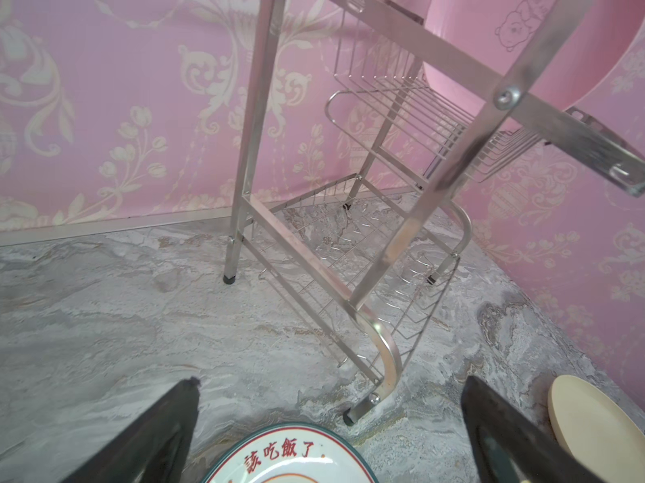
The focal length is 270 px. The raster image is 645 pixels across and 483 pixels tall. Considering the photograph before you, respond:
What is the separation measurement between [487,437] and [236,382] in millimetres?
286

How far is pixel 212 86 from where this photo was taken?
1.145 ft

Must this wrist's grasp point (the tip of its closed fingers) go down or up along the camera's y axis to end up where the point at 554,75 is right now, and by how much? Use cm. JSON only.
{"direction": "up", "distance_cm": 20.4}

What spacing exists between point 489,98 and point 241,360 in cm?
33.0

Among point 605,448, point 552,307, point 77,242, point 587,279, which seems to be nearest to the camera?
point 77,242

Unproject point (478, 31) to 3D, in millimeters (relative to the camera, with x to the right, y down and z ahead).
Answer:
(180, -227, 304)

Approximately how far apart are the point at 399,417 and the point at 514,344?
0.315m

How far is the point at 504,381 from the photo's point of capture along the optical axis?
441mm

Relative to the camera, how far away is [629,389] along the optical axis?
568 mm

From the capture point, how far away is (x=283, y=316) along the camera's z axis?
382 millimetres

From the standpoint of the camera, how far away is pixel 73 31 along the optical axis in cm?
25.6

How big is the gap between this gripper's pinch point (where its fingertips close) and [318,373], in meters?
0.275

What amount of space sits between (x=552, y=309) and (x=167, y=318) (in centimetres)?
81.7

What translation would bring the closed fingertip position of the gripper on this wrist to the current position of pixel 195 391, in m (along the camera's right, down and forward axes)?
(-0.046, -0.001, 0.001)

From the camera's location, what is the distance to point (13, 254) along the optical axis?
0.315 meters

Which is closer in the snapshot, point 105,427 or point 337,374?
point 105,427

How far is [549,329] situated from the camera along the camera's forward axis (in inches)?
22.76

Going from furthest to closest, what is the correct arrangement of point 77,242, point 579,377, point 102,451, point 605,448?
point 579,377 → point 605,448 → point 77,242 → point 102,451

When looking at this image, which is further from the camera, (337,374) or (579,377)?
(579,377)

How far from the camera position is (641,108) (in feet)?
1.606

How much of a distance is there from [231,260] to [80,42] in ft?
0.818

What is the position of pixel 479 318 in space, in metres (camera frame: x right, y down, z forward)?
(0.306, 0.141, 0.522)

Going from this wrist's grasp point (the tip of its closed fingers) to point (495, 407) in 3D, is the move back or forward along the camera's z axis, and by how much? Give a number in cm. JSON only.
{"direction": "back", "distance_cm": 1.7}

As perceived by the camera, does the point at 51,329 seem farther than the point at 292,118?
No

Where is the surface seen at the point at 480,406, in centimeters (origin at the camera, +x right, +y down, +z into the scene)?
(5.0, 4.9, 8.5)

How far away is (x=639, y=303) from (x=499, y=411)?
75.5cm

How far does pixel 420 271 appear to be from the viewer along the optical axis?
0.555 m
